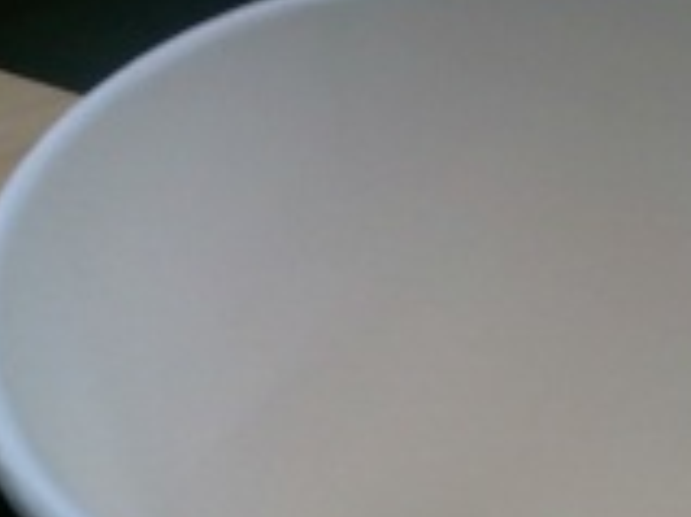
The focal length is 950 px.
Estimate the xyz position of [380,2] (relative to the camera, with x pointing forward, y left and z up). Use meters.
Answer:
(0.105, -0.004, 0.028)

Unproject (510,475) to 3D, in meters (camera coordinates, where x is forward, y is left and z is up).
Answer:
(0.134, -0.024, -0.032)

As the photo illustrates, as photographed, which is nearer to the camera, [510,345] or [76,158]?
[76,158]

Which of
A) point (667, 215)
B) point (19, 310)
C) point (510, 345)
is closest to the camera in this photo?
point (19, 310)

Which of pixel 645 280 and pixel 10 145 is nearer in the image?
pixel 645 280

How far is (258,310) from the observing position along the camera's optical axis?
108mm

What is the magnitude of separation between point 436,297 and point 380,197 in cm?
1.6

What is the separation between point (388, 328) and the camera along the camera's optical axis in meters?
0.121

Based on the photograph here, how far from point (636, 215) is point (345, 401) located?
44mm

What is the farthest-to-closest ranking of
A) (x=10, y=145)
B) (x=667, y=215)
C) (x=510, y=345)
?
(x=10, y=145), (x=510, y=345), (x=667, y=215)

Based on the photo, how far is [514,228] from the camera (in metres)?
0.112

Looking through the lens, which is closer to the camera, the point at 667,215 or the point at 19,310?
the point at 19,310

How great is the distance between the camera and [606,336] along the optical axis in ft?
0.368

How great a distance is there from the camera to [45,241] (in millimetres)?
86

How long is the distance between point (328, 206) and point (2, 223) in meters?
0.038

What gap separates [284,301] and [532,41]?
0.040m

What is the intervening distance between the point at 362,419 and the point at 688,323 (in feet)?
0.146

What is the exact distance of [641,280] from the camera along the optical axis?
0.105m

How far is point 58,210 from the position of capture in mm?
88

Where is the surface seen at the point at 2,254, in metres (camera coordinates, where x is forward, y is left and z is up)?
(0.082, 0.029, 0.000)

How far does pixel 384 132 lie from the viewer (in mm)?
108

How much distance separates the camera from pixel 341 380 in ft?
0.395
